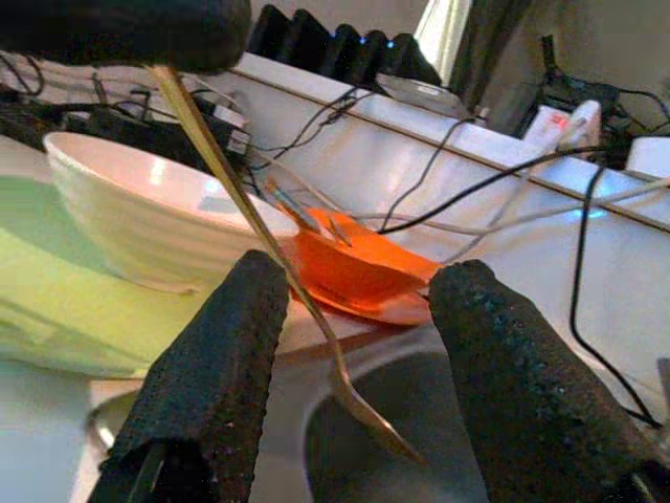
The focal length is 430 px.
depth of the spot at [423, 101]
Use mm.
Around 564 mm.
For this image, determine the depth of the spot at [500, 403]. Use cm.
It's roughly 6.9 cm from the lens.
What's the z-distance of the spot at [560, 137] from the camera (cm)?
Somewhere near 49.8 cm.
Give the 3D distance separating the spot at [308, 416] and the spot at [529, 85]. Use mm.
Roughly 555 mm in a straight line.
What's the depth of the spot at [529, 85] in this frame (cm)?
About 58.4 cm.
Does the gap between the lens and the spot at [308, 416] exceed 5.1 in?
Yes
